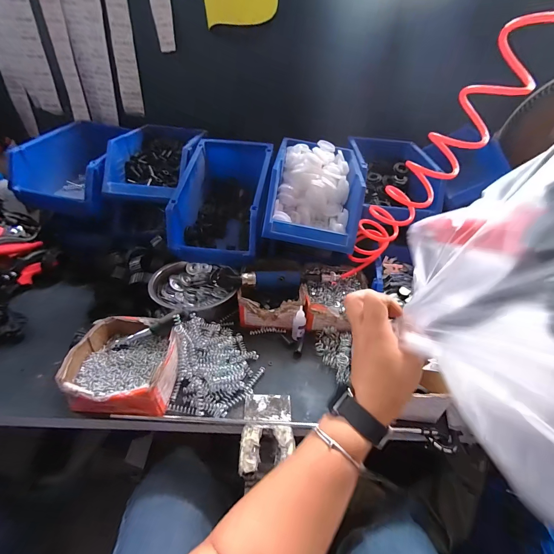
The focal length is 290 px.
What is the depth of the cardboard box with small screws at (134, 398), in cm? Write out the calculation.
Opposite edges: (54, 377), (176, 376)
Physical size ~ 20.3 cm
Size in pixels = sqrt((176 - 54)**2 + (377 - 376)**2) = 122 px
Distance = focal length * physical size / size in pixels = 290 * 20.3 / 122 = 48.3 cm
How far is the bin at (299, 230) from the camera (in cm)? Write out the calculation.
Opposite edges: (314, 142), (295, 244)
Physical size ~ 24.8 cm
Size in pixels = sqrt((314 - 295)**2 + (244 - 142)**2) = 104 px
Distance = focal length * physical size / size in pixels = 290 * 24.8 / 104 = 69.2 cm
